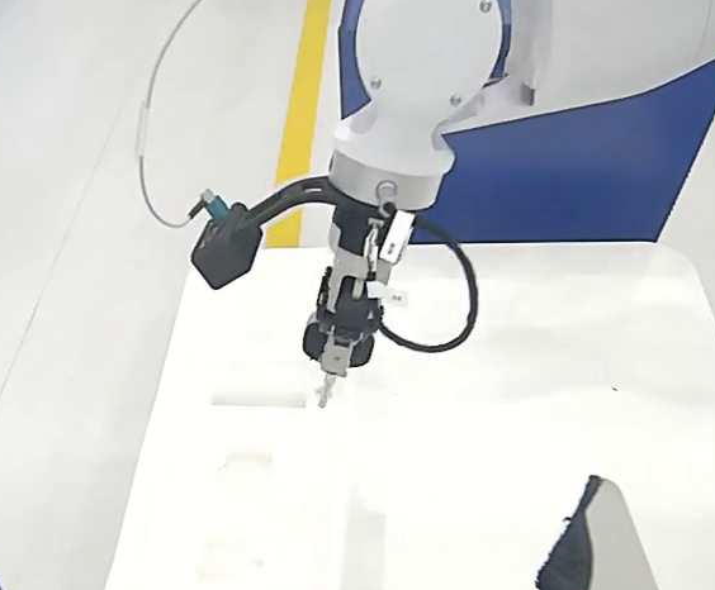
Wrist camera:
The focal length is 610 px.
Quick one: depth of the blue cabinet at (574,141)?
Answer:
~786 millimetres
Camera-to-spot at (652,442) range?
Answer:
~596 millimetres
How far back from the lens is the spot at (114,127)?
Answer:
~2235 millimetres
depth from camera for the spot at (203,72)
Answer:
~2464 millimetres
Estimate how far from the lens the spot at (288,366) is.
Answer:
~630 millimetres
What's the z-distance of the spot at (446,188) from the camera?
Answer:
~830 millimetres
